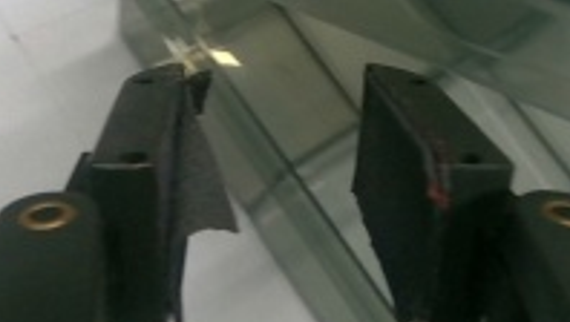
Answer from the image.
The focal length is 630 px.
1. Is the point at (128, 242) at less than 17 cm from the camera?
Yes
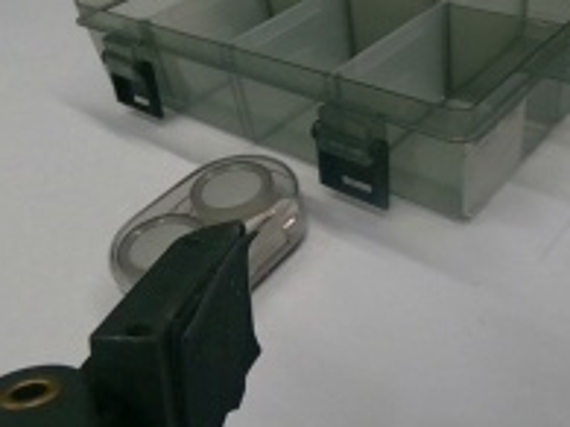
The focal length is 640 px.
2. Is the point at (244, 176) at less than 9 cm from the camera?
No
